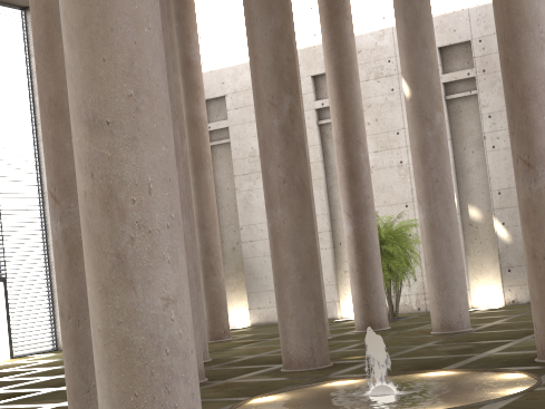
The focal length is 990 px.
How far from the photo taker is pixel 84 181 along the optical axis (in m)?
7.71

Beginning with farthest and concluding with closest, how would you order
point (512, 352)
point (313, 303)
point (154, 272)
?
point (313, 303) → point (512, 352) → point (154, 272)

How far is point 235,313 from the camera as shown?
104ft

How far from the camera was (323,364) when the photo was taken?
1636 cm

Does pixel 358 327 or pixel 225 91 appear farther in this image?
pixel 225 91

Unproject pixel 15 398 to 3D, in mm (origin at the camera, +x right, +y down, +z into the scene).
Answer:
(-4423, 3335, 17143)

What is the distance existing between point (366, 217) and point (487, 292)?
18.8 ft

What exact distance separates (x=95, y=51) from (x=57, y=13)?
12.4 ft

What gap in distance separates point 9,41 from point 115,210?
78.3ft

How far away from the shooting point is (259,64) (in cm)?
1664

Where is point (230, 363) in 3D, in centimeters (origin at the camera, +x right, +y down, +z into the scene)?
(-81, 305, 1896)

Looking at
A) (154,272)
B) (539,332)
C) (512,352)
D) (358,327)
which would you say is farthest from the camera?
(358,327)

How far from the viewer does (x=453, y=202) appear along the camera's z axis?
67.4 feet

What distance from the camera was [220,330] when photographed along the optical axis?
25.7m

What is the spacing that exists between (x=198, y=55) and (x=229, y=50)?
5154 millimetres

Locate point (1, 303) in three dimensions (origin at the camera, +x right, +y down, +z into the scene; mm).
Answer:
(-7607, 2789, 28024)

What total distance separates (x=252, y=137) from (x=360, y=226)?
8.58 m

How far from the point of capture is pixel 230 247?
31691mm

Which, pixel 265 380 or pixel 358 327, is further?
pixel 358 327

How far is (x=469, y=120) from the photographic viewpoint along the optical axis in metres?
27.4

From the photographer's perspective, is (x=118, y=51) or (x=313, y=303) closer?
(x=118, y=51)

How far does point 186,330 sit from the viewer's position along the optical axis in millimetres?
7729

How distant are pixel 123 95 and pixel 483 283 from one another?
826 inches
